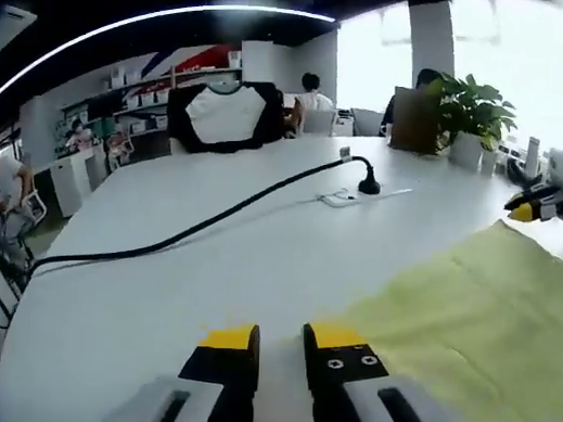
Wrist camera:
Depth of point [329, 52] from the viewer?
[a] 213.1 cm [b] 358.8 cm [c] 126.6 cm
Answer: [b] 358.8 cm
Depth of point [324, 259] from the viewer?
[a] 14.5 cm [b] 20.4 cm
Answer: [b] 20.4 cm
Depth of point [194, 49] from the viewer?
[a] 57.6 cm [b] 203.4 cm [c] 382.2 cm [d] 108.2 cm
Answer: [c] 382.2 cm
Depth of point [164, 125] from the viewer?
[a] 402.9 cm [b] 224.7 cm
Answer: [a] 402.9 cm
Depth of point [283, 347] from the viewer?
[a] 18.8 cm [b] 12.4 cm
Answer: [b] 12.4 cm
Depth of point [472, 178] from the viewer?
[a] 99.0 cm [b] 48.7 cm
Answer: [b] 48.7 cm
